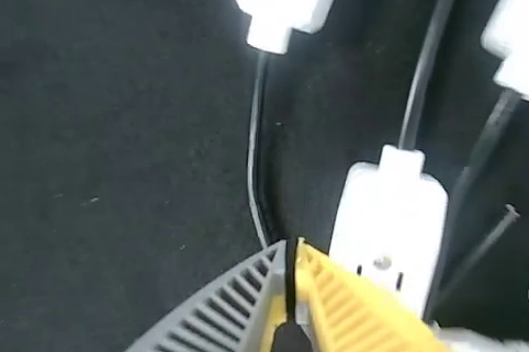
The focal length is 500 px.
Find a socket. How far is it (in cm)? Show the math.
Pixel: (385, 239)
Opposite edges: (337, 214), (441, 238)
Size in the image = √((441 - 337)² + (238 - 214)²) = 107 px
True size ≈ 3.0 cm
Depth = focal length · true size / size in the image = 500 · 3.0 / 107 = 14.0 cm
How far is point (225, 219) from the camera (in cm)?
15.4
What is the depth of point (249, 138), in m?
0.145
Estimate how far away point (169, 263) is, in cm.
15.7
